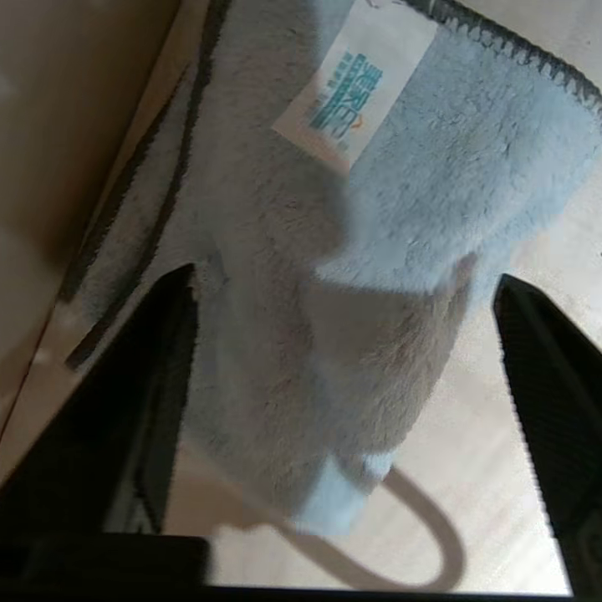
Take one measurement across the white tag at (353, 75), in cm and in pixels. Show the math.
Actual size: about 1.9 cm
Edges: (325, 57), (394, 102)
Size in the image = sqrt((394 - 325)^2 + (102 - 57)^2) = 82 px
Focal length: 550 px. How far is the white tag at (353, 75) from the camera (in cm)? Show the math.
Depth = focal length * actual size / size in the image = 550 * 1.9 / 82 = 12.7 cm
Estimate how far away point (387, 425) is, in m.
0.154
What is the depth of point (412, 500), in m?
0.194
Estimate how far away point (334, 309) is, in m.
0.145
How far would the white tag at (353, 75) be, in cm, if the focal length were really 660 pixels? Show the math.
Depth = focal length * actual size / size in the image = 660 * 1.9 / 82 = 15.3 cm
